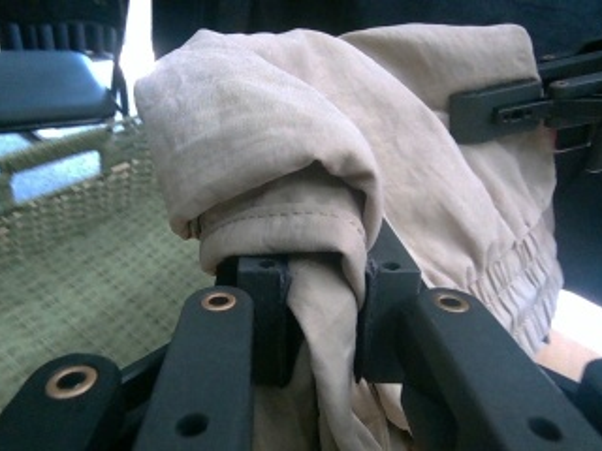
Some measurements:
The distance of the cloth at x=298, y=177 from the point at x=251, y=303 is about 1.2 in.
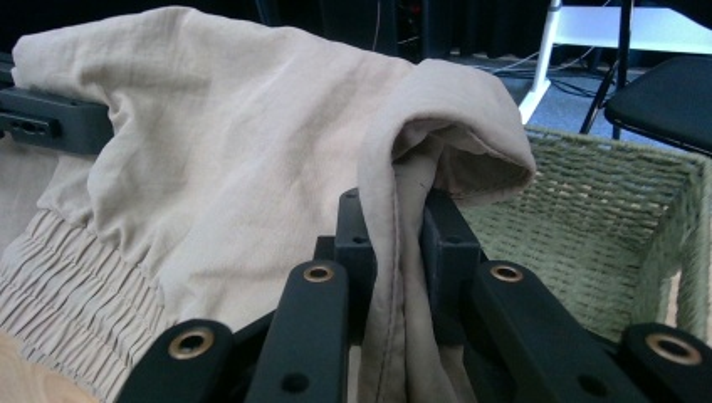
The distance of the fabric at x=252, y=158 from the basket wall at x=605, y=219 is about 13.8 in.
